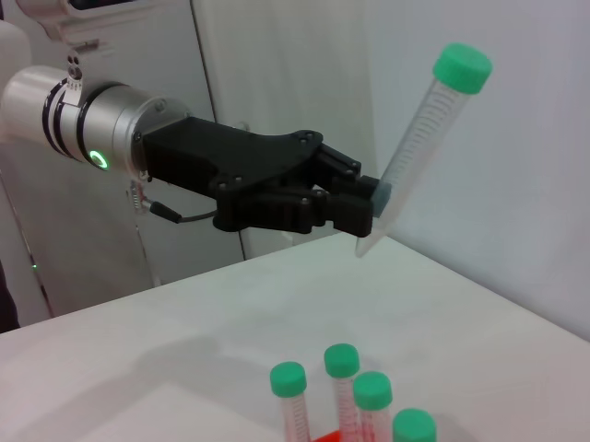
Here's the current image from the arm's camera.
Checking the spot at [250, 380] against the spot at [154, 265], the one with less depth is the spot at [250, 380].
The depth at the spot at [310, 161] is 0.9 ft.
From the lens, the spot at [94, 224] is about 7.2 ft away.
The range from the camera to the spot at [548, 241] is 1.9 ft.
